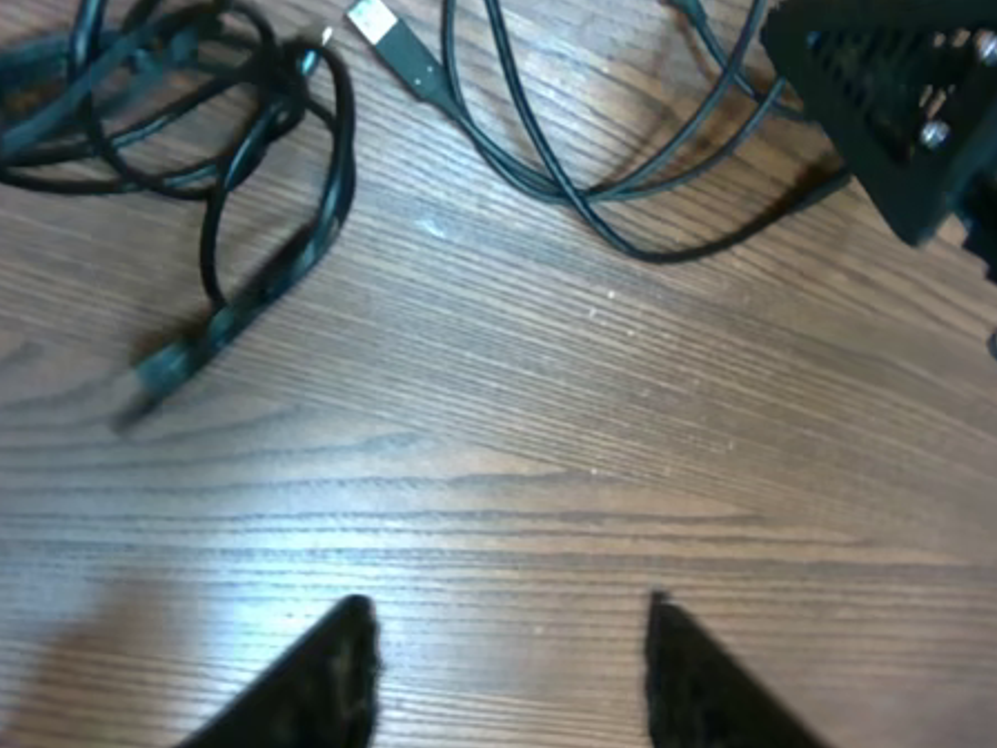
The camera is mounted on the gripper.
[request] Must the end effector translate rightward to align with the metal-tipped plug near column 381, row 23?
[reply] no
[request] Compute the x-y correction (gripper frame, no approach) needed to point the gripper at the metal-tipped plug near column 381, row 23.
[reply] It's 0.048 metres to the left and 0.073 metres up in the gripper's frame.
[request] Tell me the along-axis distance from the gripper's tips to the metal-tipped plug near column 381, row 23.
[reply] 0.205 metres or so.
